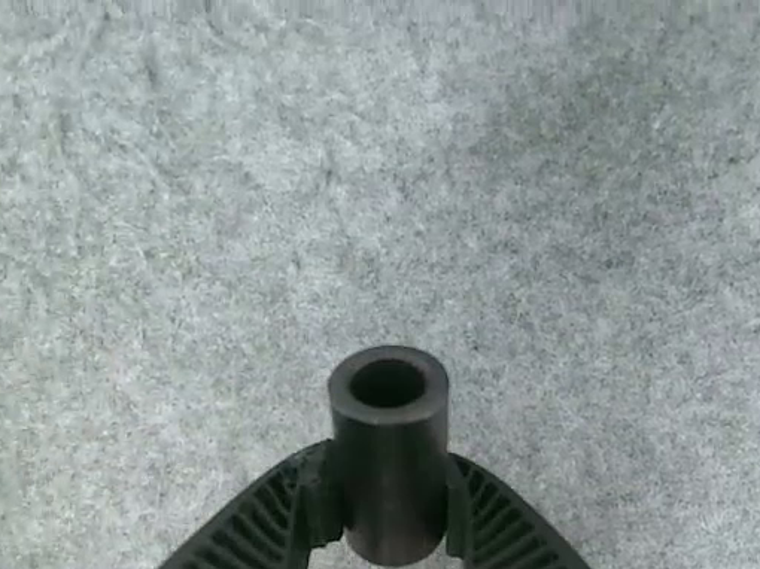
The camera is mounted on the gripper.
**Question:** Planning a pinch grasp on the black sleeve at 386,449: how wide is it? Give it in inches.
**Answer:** Probably around 0.8 inches.

